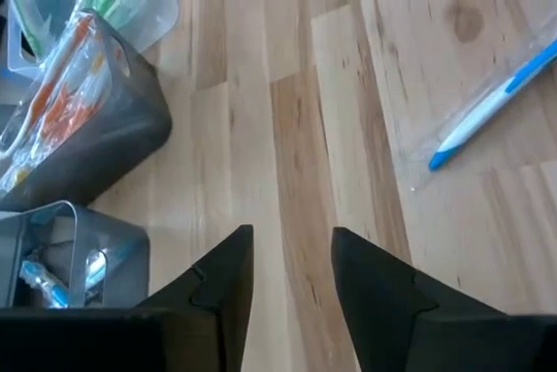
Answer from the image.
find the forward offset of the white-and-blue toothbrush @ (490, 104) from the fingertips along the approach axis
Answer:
Approximately 11.7 centimetres.
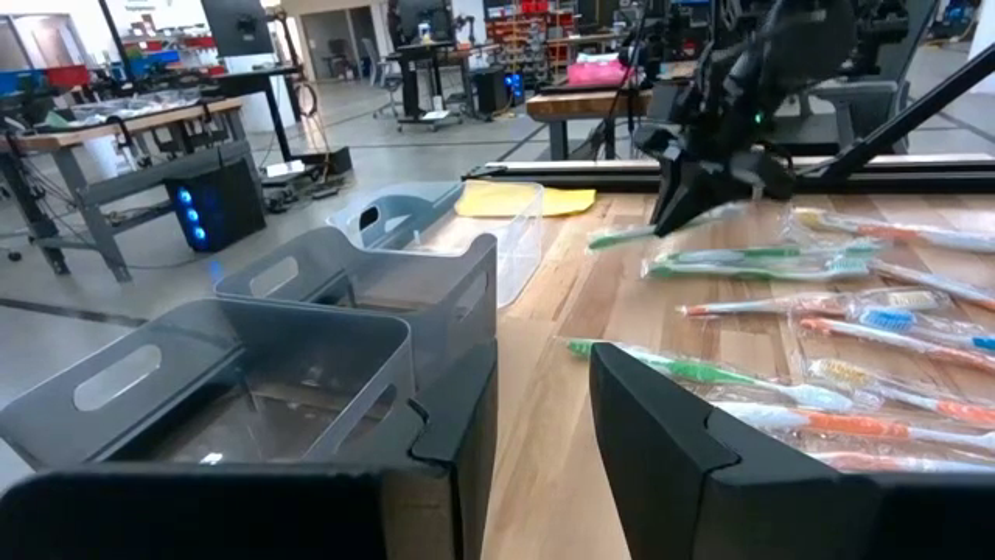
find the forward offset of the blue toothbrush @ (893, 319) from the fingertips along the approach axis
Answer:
Approximately 25.8 centimetres.
